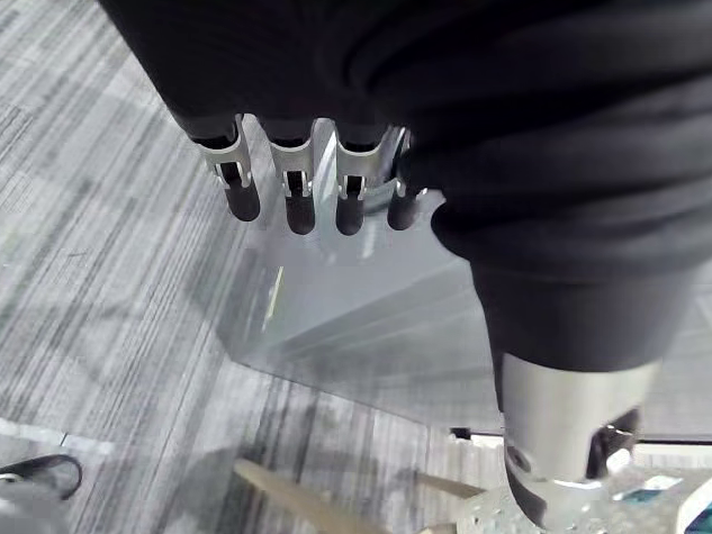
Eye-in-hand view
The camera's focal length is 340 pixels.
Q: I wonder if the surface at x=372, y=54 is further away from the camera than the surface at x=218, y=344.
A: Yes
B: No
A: B: No
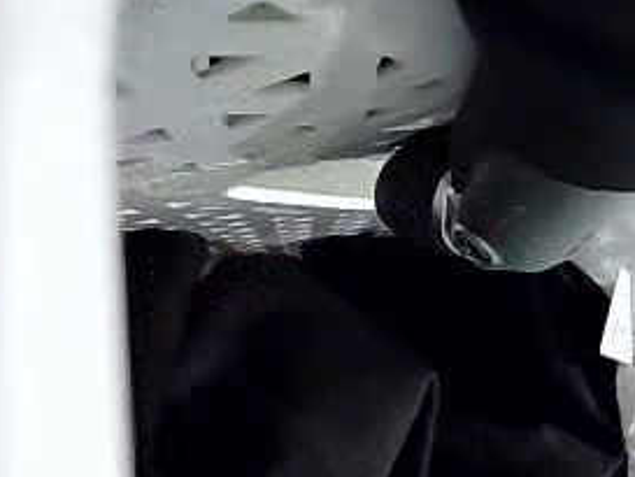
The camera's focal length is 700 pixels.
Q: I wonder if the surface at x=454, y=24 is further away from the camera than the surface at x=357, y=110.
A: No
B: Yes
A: A: No
